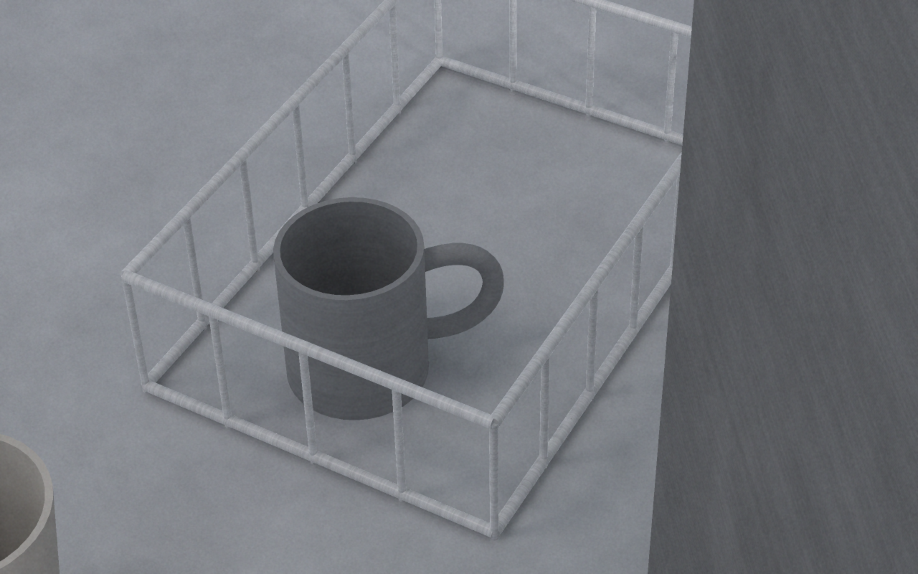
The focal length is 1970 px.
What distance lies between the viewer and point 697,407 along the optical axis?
0.667 m

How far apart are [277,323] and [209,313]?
0.103 meters

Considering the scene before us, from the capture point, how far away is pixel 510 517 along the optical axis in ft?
2.801

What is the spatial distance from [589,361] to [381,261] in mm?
108

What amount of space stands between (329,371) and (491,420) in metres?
0.111

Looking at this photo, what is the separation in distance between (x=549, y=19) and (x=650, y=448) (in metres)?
0.325

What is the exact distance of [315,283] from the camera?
0.921m

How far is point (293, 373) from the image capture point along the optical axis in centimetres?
90.2

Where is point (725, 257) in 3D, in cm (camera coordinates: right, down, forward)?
(8.1, -0.9, 60.0)

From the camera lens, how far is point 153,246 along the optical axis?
87.6 centimetres

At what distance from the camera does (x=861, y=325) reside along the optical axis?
1.515ft

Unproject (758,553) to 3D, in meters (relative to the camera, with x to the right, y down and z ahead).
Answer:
(0.090, 0.081, 0.597)

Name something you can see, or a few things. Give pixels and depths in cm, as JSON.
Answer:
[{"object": "mug", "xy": [375, 320], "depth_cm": 86.0}]

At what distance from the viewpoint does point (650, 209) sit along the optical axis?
890mm

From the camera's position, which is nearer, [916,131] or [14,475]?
[916,131]

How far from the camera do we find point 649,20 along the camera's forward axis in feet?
3.255

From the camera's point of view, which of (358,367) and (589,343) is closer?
(358,367)
